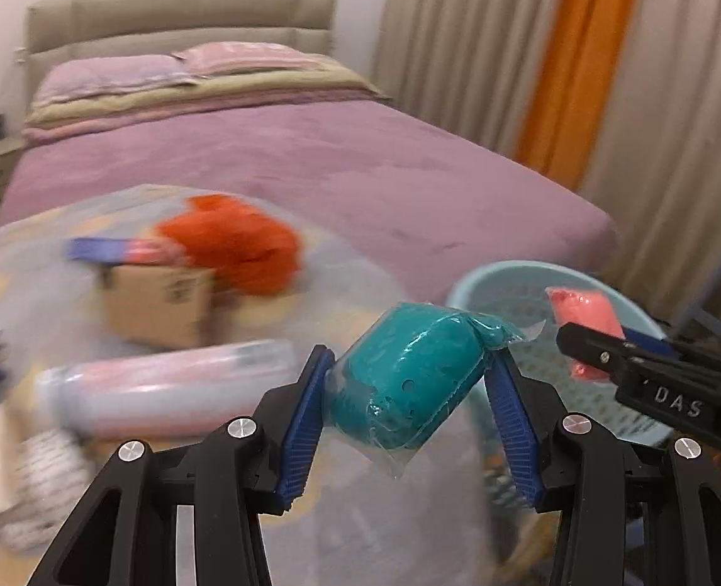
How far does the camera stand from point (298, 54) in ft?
5.639

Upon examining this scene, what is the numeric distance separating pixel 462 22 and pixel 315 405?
2.436 meters

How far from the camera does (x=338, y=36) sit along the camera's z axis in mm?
2306

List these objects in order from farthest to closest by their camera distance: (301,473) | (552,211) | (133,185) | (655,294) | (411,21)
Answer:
(411,21) → (655,294) → (552,211) → (133,185) → (301,473)

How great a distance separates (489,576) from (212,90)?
1721mm

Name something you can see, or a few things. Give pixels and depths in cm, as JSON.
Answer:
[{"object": "teal packet", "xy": [406, 394], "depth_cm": 9.9}]

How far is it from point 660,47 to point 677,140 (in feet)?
1.467

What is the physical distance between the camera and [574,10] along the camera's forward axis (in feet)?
4.231

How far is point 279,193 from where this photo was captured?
0.884 metres

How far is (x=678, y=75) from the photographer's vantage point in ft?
3.496

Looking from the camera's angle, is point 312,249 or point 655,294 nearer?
point 312,249

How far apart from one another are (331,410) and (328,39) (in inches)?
104.28

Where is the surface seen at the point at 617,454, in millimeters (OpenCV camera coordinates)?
(51, 35, 62)

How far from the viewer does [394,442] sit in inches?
3.79

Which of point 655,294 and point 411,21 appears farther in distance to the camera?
point 411,21

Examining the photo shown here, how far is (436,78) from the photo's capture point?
83.50 inches

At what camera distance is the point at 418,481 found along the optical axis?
0.215 m

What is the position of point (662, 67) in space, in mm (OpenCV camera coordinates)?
(1318, -992, 1110)
